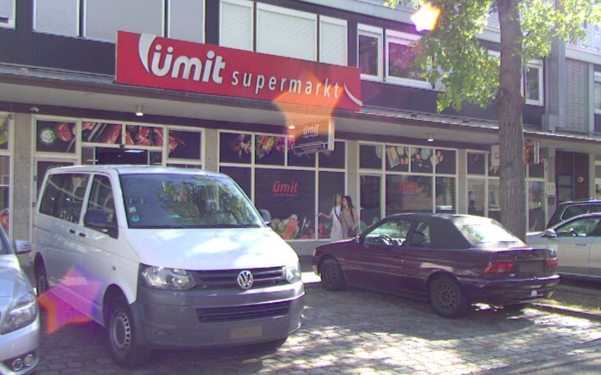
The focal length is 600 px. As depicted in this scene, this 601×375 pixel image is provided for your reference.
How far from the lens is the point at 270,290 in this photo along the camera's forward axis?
18.7ft

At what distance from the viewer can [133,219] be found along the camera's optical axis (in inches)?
228

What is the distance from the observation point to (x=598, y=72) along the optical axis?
25.4m

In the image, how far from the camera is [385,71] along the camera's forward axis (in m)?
22.9

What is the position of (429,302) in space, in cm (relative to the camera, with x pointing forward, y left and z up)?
(894, -182, -159)

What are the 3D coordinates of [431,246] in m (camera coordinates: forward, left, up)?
(9.10, -1.87, -0.82)

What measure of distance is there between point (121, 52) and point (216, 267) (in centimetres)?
735

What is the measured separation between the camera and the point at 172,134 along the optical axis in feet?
47.0

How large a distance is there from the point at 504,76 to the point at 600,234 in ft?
11.4

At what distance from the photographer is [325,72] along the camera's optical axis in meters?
14.4

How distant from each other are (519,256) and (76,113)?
9354mm

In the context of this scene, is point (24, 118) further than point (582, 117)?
No

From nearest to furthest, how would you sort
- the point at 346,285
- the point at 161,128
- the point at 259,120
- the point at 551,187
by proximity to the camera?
1. the point at 346,285
2. the point at 161,128
3. the point at 259,120
4. the point at 551,187

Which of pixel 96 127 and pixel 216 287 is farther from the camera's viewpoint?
pixel 96 127

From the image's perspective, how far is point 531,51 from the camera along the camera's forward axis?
11.0m

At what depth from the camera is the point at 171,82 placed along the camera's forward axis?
12.0 meters

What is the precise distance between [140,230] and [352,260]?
5.32 meters

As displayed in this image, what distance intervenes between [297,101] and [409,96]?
20.6 feet

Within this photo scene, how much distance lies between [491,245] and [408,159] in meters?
10.3

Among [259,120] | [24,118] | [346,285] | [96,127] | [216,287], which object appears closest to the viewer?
[216,287]

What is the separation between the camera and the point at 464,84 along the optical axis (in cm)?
1019

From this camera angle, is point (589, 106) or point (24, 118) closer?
point (24, 118)

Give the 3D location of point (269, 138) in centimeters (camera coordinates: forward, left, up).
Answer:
(1603, 87, 126)
